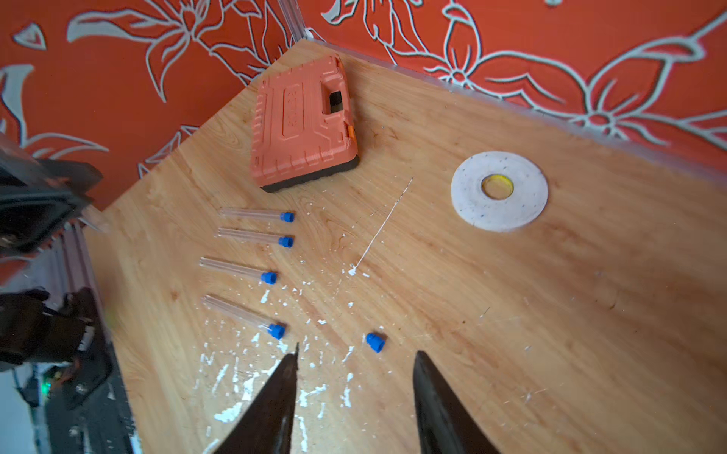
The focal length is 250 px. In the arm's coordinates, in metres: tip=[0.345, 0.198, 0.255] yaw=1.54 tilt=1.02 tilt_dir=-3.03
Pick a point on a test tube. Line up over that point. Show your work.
Test tube: pixel (253, 319)
Spot straight below the gripper: (404, 379)
Gap right in the picture ≈ -0.213 m
Gap up in the picture ≈ 0.072 m
Picture right, in the arm's axes = (cos(yaw), sin(yaw)) = (cos(1.54), sin(1.54)) = (0.031, 1.000)
Picture up, in the arm's axes = (-sin(yaw), cos(yaw)) = (-1.000, 0.031)
Move = gap right × picture right + gap up × picture up = -0.213 × (0.031, 1.000) + 0.072 × (-1.000, 0.031) = (-0.079, -0.211) m
Target = tip + move = (0.345, 0.198) + (-0.079, -0.211) = (0.266, -0.013) m
Length of the move = √((-0.079)² + (-0.211)²) = 0.225 m
Already lined up (within 0.02 m)? 0.225 ≥ 0.02, so no
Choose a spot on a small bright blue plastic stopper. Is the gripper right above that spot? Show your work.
Small bright blue plastic stopper: pixel (269, 278)
Spot straight below the gripper: (404, 379)
Gap right in the picture ≈ -0.192 m
Gap up in the picture ≈ 0.124 m
Picture right, in the arm's axes = (cos(yaw), sin(yaw)) = (cos(1.54), sin(1.54)) = (0.031, 1.000)
Picture up, in the arm's axes = (-sin(yaw), cos(yaw)) = (-1.000, 0.031)
Move = gap right × picture right + gap up × picture up = -0.192 × (0.031, 1.000) + 0.124 × (-1.000, 0.031) = (-0.130, -0.188) m
Target = tip + move = (0.345, 0.198) + (-0.130, -0.188) = (0.215, 0.010) m
Length of the move = √((-0.130)² + (-0.188)²) = 0.229 m
Lined up (within 0.02 m)? 0.229 ≥ 0.02, so no
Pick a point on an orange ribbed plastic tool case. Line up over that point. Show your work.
Orange ribbed plastic tool case: pixel (304, 137)
Spot straight below the gripper: (404, 379)
Gap right in the picture ≈ -0.138 m
Gap up in the picture ≈ 0.341 m
Picture right, in the arm's axes = (cos(yaw), sin(yaw)) = (cos(1.54), sin(1.54)) = (0.031, 1.000)
Picture up, in the arm's axes = (-sin(yaw), cos(yaw)) = (-1.000, 0.031)
Move = gap right × picture right + gap up × picture up = -0.138 × (0.031, 1.000) + 0.341 × (-1.000, 0.031) = (-0.345, -0.127) m
Target = tip + move = (0.345, 0.198) + (-0.345, -0.127) = (0.000, 0.071) m
Length of the move = √((-0.345)² + (-0.127)²) = 0.368 m
Already lined up (within 0.02 m)? 0.368 ≥ 0.02, so no
